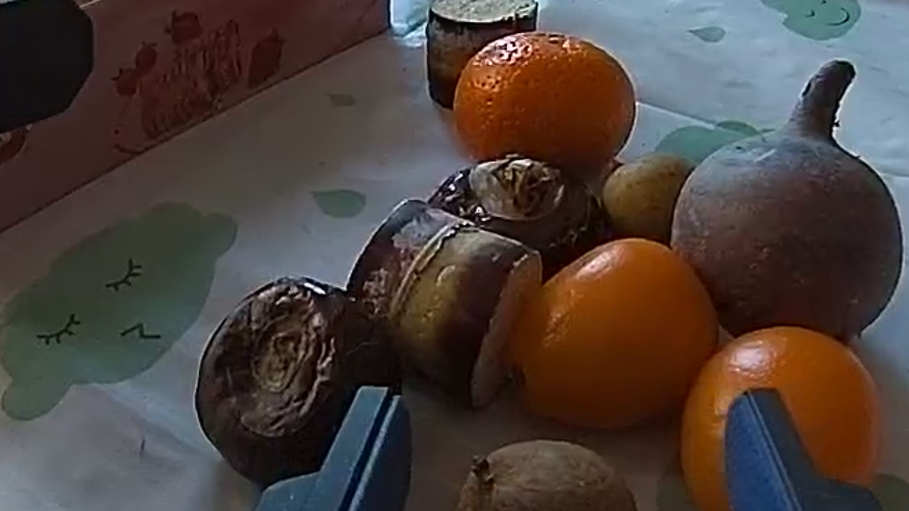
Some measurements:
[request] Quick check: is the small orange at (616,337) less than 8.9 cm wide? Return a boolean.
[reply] true
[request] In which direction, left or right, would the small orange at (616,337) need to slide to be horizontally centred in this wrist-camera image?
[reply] left
